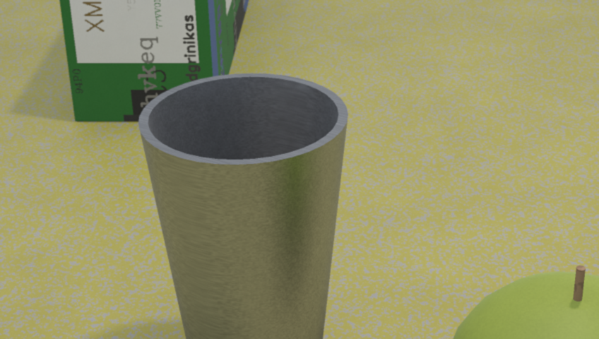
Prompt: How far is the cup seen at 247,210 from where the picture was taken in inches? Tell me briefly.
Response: Roughly 13.8 inches from the viewpoint.

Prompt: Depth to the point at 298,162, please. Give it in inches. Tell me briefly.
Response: 13.6 inches from the camera.

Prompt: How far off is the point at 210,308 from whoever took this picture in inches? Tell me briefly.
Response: About 14.8 inches.

